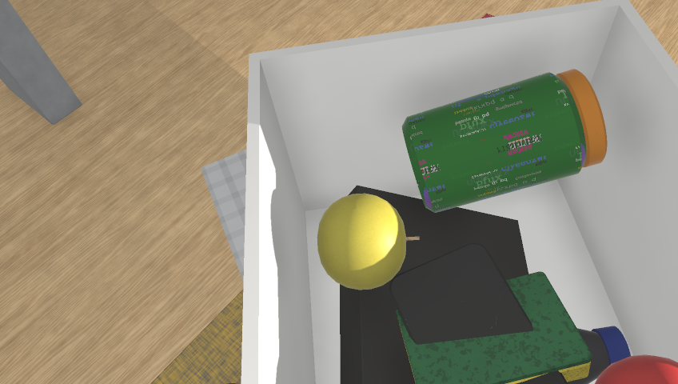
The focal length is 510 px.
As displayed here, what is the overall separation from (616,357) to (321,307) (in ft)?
0.88

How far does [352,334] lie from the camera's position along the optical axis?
0.38 meters

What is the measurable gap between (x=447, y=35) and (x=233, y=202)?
12.59 inches

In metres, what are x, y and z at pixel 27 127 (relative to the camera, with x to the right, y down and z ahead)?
(-0.988, -0.204, 1.630)

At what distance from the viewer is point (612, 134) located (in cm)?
43.5

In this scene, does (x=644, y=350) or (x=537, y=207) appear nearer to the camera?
(x=644, y=350)

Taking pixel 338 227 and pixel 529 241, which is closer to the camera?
pixel 338 227

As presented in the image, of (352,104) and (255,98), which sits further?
(352,104)

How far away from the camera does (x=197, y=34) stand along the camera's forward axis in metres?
1.82

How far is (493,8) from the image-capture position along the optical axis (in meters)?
1.72

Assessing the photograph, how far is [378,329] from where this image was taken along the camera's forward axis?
0.37m

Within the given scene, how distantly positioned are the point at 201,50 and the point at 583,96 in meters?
1.59

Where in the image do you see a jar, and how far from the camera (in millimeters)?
(505, 139), 376 millimeters

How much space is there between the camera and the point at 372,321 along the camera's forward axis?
1.224 feet

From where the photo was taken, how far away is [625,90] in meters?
0.41

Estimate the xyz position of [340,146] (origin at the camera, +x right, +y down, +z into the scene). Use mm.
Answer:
(2, -44, 500)

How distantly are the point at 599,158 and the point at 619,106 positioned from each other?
6.4 centimetres

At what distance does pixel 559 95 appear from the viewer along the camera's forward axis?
372mm
